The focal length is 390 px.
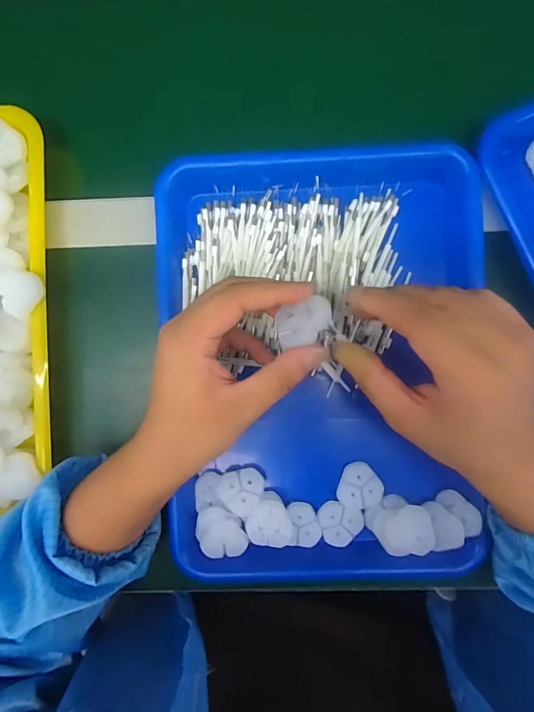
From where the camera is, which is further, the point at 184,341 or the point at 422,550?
the point at 422,550

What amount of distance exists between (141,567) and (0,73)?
1.283 meters

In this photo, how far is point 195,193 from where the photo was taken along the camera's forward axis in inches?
12.56

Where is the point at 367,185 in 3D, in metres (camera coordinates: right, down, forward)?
(0.081, -0.138, 0.319)

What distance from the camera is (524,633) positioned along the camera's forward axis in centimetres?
30.2

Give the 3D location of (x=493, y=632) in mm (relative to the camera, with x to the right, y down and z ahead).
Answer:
(180, 220, 314)

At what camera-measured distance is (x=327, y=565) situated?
0.332m

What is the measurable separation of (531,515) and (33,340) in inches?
14.78

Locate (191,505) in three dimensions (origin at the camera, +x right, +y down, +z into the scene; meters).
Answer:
(-0.062, 0.122, 0.323)

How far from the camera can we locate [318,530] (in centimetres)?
32.3

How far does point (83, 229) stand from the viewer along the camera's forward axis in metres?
0.343

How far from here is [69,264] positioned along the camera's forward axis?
1.065 ft

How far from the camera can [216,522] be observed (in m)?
0.312

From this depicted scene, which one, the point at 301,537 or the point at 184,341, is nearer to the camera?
the point at 184,341

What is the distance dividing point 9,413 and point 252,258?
0.752ft

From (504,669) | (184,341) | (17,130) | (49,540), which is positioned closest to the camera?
(184,341)

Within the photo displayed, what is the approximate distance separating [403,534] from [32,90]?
1.359m

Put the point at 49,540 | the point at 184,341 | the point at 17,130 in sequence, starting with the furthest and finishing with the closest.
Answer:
the point at 17,130
the point at 49,540
the point at 184,341

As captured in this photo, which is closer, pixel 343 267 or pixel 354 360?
pixel 354 360

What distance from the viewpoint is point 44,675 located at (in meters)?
0.260

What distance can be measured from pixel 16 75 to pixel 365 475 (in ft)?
4.131

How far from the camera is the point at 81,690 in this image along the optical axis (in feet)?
0.835

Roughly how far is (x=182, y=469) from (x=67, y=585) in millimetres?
104
